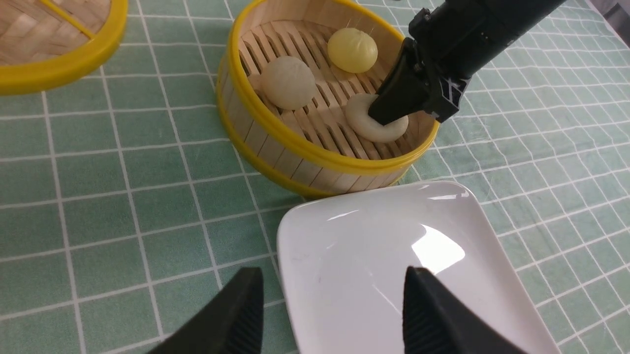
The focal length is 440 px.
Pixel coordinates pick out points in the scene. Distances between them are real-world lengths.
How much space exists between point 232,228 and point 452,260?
0.220 meters

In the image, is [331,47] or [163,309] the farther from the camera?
[331,47]

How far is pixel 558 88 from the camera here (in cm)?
72.2

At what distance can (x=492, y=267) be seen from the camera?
0.463m

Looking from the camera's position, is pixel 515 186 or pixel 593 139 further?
pixel 593 139

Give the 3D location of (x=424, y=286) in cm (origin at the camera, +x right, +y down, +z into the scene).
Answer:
(2.5, 2.5, 10.6)

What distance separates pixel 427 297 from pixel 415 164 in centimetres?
41.1

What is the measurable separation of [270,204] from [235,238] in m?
0.049

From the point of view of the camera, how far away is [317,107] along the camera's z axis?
0.452m

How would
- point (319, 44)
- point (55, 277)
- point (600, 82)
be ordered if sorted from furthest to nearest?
point (600, 82)
point (319, 44)
point (55, 277)

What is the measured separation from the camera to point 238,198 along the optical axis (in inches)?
15.49

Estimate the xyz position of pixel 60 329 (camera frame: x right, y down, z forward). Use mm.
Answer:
(-169, 97, 292)

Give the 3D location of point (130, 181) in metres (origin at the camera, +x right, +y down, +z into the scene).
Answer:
(-0.153, -0.001, 0.364)

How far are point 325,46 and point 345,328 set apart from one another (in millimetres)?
309

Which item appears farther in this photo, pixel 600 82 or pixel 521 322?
pixel 600 82

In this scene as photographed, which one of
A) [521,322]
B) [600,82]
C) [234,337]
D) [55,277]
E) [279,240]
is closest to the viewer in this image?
[234,337]

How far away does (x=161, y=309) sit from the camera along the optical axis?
322 millimetres

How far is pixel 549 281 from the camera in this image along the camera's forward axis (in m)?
0.487

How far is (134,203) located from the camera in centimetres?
35.5

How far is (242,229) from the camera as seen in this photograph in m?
0.379

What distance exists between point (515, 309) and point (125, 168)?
0.390 metres

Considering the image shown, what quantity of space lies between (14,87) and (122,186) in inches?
4.63

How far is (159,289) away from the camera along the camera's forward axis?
32.9 centimetres
